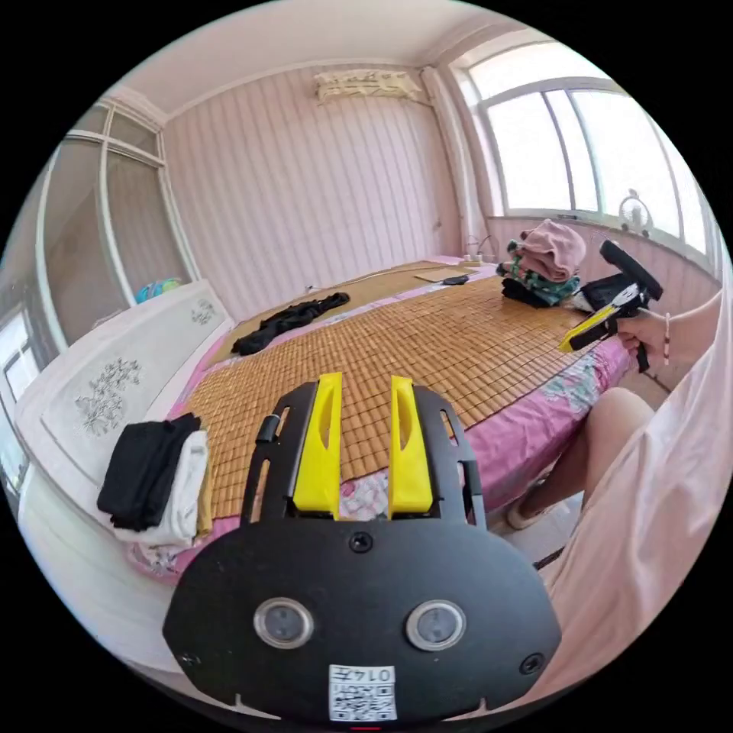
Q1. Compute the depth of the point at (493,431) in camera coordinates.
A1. roughly 41 cm

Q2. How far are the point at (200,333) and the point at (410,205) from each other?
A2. roughly 225 cm

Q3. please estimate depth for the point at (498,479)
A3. roughly 36 cm

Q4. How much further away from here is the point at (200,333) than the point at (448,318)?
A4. roughly 43 cm

